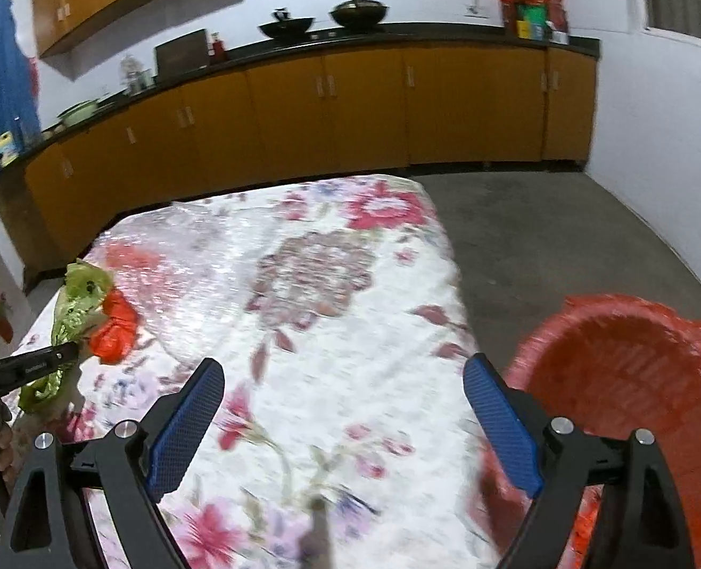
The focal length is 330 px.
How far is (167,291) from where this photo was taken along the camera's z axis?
308mm

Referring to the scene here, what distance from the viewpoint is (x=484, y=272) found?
1.072 meters

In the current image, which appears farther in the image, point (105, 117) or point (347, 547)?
point (105, 117)

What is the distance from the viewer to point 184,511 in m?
0.152

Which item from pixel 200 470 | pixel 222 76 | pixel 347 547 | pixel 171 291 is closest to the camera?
pixel 347 547

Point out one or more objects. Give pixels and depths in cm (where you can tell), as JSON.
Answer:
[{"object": "red trash basket", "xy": [665, 403]}, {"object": "green bag", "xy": [74, 302], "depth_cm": 24.6}, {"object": "orange bag", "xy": [114, 332], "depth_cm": 26.2}]

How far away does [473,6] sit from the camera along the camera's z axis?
55.77 inches

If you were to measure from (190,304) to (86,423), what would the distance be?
0.165m

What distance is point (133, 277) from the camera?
0.939 feet

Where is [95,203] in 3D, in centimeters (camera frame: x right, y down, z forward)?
(-158.8, -48.5, 153.6)

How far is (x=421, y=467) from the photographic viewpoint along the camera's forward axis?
16.7cm

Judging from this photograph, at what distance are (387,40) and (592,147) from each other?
53.40 inches

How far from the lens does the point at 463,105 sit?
140.9cm

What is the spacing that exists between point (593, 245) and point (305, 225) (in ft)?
4.167

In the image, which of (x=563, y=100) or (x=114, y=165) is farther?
(x=114, y=165)

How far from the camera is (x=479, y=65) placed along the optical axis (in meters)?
1.260

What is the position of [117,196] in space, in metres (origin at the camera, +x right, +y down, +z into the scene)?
(-1.508, -0.555, 1.680)

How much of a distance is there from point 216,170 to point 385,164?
0.927m
